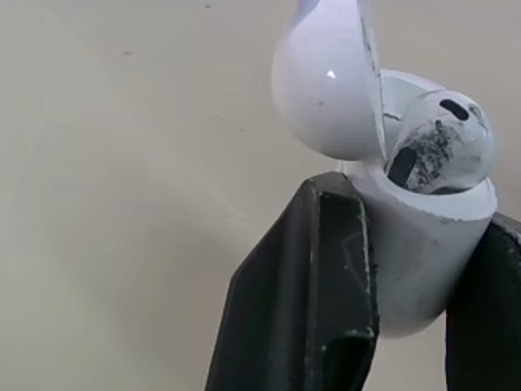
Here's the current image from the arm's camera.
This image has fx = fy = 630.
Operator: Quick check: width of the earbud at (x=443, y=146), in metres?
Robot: 0.012 m.
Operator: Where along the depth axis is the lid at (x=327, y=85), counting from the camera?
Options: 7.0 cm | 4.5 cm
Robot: 7.0 cm
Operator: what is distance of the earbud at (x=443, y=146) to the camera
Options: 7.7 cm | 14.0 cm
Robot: 7.7 cm
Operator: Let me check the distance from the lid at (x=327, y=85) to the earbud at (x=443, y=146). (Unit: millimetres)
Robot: 17 mm.
